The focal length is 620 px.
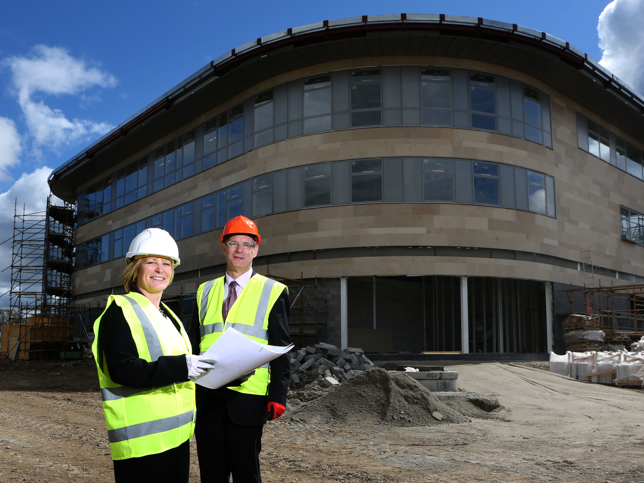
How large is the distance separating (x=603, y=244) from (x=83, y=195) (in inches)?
1180

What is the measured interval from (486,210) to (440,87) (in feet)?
16.1

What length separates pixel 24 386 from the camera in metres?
17.6

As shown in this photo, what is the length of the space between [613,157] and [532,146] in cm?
740

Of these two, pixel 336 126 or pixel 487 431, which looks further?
pixel 336 126

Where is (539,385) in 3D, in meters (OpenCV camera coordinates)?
(5.65, 3.74, 15.85)

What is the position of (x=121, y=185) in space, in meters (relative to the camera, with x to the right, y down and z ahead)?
(-11.05, -3.09, 34.44)

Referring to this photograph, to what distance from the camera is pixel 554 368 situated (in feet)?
61.7

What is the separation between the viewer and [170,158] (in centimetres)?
3061

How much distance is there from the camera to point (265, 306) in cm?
382

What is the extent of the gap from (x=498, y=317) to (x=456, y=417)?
15155 mm

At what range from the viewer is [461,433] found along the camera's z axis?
931 cm

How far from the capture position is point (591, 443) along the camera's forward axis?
27.1 ft

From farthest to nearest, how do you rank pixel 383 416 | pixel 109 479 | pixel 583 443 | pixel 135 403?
pixel 383 416
pixel 583 443
pixel 109 479
pixel 135 403

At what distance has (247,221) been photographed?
160 inches

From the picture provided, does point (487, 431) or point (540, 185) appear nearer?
point (487, 431)

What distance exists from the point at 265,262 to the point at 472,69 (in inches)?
423

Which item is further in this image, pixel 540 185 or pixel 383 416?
pixel 540 185

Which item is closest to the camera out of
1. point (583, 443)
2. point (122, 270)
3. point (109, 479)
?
point (109, 479)

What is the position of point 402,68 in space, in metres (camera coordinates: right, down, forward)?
(3.01, -6.43, 22.87)

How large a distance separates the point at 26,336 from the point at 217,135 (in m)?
19.0

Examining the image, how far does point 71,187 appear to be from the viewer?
4056 cm

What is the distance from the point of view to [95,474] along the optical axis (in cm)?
653
